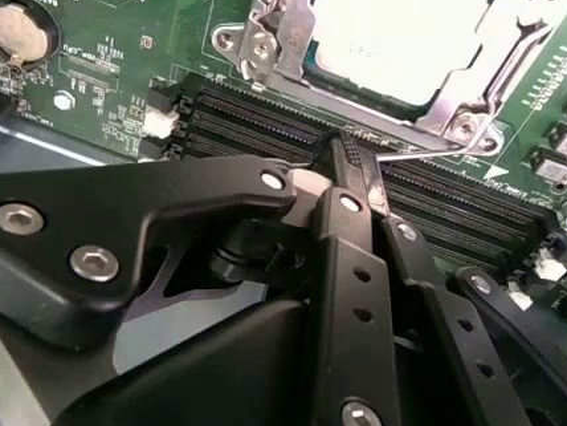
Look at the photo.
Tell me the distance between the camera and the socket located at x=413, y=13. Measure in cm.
14.6cm.
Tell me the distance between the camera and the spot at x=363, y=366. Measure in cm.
7.4cm.
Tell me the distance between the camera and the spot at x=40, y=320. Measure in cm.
7.1cm.
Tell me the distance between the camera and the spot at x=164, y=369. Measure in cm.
7.0cm.
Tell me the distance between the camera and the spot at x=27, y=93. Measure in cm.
20.1cm.
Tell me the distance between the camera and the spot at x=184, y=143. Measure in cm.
19.4cm.
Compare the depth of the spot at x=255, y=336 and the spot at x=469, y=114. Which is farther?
The spot at x=469, y=114.
